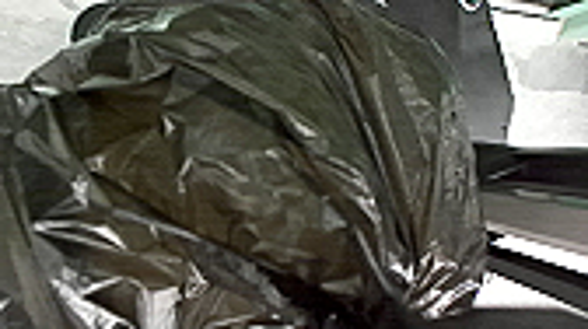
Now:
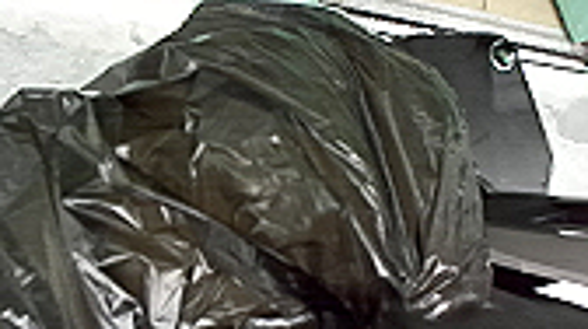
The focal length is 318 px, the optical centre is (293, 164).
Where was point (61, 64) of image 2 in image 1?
out of view
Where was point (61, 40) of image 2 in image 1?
out of view
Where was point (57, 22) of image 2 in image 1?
out of view
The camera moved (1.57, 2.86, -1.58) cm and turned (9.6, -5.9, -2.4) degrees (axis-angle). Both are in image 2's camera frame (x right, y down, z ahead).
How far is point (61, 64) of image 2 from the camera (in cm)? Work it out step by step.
Same point in image 1: out of view, so can't triangulate
Depth: about 65.3 cm
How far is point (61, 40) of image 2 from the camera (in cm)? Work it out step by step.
Same point in image 1: out of view, so can't triangulate
Depth: about 66.6 cm
